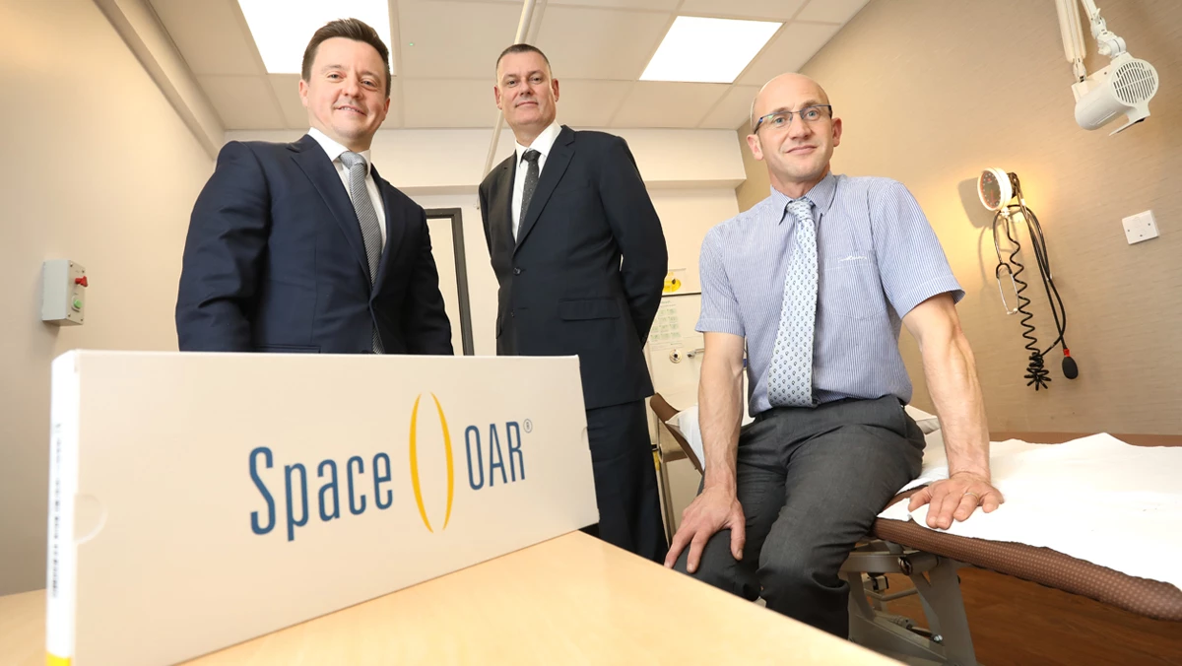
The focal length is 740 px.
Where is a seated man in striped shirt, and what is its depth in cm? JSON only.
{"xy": [821, 371], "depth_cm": 147.4}
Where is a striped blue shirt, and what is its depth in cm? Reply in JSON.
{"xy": [849, 283], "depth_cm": 149.0}
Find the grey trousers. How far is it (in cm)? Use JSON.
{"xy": [812, 502], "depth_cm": 125.2}
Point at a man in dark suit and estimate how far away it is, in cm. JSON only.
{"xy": [579, 282], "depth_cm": 172.6}
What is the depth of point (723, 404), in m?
1.55
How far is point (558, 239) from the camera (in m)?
1.76
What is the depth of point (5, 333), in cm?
182.4
